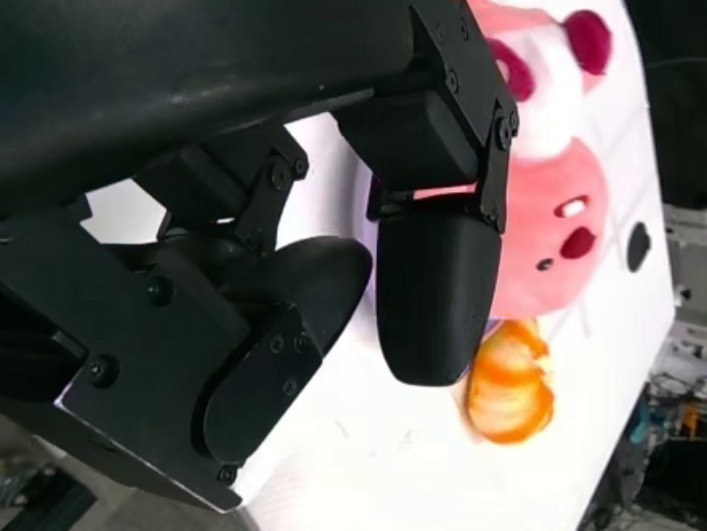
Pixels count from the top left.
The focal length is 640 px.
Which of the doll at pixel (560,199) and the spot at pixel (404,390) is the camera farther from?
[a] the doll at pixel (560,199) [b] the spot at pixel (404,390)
b
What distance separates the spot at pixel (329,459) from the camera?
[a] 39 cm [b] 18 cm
a
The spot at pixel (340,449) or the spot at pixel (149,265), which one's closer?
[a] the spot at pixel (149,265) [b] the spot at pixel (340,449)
a
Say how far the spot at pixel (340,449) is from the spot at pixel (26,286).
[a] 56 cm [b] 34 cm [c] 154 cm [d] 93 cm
b
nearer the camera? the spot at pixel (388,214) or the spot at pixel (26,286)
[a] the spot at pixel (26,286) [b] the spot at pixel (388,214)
a
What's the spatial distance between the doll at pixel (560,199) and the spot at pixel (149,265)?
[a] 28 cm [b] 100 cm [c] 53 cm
a
